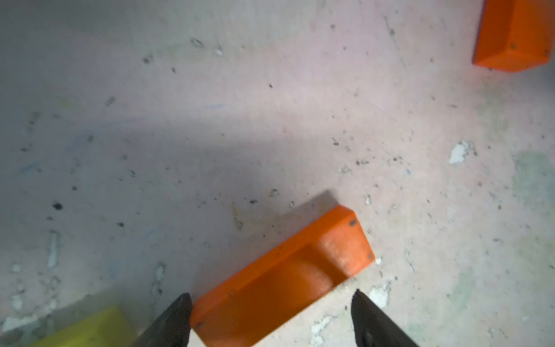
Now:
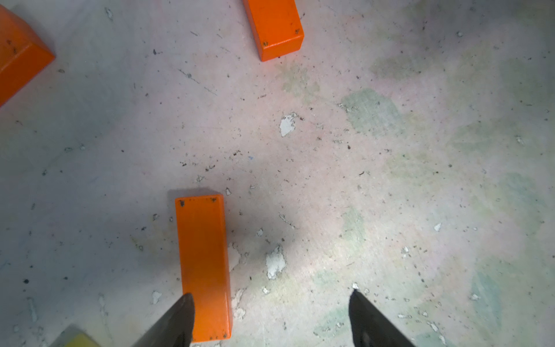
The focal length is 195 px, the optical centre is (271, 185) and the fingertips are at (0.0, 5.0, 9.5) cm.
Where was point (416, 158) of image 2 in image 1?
[543, 246]
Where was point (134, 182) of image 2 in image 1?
[266, 136]
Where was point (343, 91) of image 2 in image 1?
[524, 144]
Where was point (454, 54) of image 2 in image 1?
out of view
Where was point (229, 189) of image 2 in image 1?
[370, 198]
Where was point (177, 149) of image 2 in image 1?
[336, 120]
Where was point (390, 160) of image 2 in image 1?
[525, 237]
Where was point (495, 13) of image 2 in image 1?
out of view
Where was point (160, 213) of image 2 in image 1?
[281, 191]
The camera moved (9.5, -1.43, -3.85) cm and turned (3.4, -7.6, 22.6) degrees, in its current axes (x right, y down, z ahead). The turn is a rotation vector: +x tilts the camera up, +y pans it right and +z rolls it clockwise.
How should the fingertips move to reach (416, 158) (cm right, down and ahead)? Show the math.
Match in image 1: (543, 246)
Lens distortion: small
Without the rotation = (543, 246) rotated by (-3.4, 7.6, -22.6) degrees = (645, 132)
Disparity in x = 645 - 416 = 229 px
Pixels from centre = 645 - 271 = 374 px
Depth = (focal length · move right - pixels from centre · move ahead) / disparity = (195 · 9.5 - 374 · (-3.85)) / 229 = (1852.5 - (-1439.9)) / 229 = 3292.4 / 229 = 14.4 cm
Right of the camera = (x - centre x) · depth / focal length = (416 - 271) · 14.4 / 195 = 10.7 cm
Down from the camera = (y - centre y) · depth / focal length = (158 - 185) · 14.4 / 195 = -2.0 cm
From the fingertips = (right, down, depth) - fingertips = (10.7, -2.0, 14.4) - (0.0, 5.0, 9.5) = (10.7, -7.0, 4.9) cm
Between the fingers? no
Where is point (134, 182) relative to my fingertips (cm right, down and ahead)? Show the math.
Match in image 1: (266, 136)
Lens distortion: small
Without the rotation = (266, 136) rotated by (-3.4, 7.6, -22.6) degrees = (275, 148)
Disparity in x = 275 - 134 = 141 px
Pixels from centre = 275 - 271 = 4 px
Depth = (focal length · move right - pixels from centre · move ahead) / disparity = (195 · 9.5 - 4 · (-3.85)) / 141 = (1852.5 - (-15.4)) / 141 = 1867.9 / 141 = 13.2 cm
Right of the camera = (x - centre x) · depth / focal length = (134 - 271) · 13.2 / 195 = -9.3 cm
Down from the camera = (y - centre y) · depth / focal length = (182 - 185) · 13.2 / 195 = -0.2 cm
From the fingertips = (right, down, depth) - fingertips = (-9.3, -0.2, 13.2) - (0.0, 5.0, 9.5) = (-9.3, -5.2, 3.7) cm
Between the fingers? no
